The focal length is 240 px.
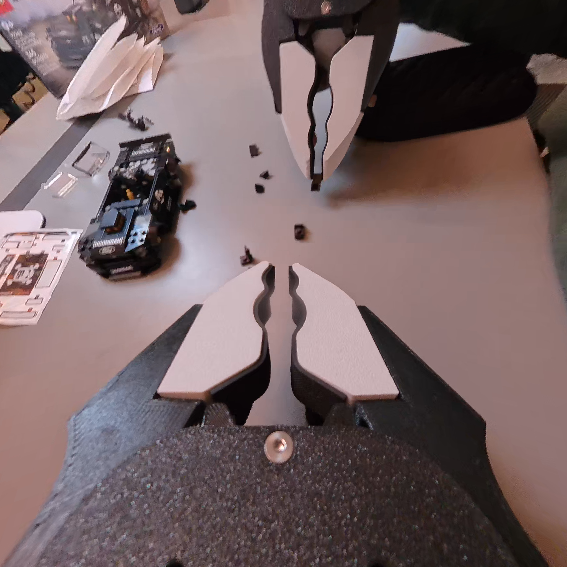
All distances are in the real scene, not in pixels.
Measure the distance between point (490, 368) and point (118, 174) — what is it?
1.145 ft

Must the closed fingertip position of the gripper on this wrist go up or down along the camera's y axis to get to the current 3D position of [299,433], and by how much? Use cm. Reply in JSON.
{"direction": "down", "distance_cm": 4.2}

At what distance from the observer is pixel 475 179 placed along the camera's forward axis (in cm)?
21.3

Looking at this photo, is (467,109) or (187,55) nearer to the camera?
(467,109)

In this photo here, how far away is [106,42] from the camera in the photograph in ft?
1.16

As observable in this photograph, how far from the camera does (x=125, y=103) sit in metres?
0.39

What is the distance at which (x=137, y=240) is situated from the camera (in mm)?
207

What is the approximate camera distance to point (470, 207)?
0.659 ft

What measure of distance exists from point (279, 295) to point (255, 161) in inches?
6.76

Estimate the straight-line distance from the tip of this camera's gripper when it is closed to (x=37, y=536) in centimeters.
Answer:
12.2

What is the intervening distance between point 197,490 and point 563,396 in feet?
0.66

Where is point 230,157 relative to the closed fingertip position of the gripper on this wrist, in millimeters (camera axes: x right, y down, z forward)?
(-62, -141, 140)

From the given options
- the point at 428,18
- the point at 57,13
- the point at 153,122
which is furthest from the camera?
the point at 57,13

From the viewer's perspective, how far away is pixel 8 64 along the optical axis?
142.9 centimetres

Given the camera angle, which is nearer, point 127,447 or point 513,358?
point 127,447

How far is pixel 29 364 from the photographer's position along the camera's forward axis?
0.20 metres

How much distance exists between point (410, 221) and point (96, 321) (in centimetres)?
28.5

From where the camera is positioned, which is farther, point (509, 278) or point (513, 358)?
point (509, 278)

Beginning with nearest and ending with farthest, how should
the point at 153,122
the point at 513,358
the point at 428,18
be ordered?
the point at 513,358
the point at 428,18
the point at 153,122

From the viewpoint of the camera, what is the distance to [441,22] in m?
0.22

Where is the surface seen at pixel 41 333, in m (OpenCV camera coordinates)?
(-0.214, 0.045, 0.211)

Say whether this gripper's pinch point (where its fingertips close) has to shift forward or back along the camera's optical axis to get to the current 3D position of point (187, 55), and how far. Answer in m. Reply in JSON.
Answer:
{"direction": "forward", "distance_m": 0.302}

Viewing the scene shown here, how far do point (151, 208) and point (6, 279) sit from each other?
16.8cm

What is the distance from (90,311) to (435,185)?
33.3 cm

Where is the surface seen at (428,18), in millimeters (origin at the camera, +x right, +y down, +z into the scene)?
(134, -245, 220)

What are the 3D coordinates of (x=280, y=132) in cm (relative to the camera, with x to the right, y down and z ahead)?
(-0.4, -18.5, 29.1)

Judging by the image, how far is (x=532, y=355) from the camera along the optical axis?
147 millimetres
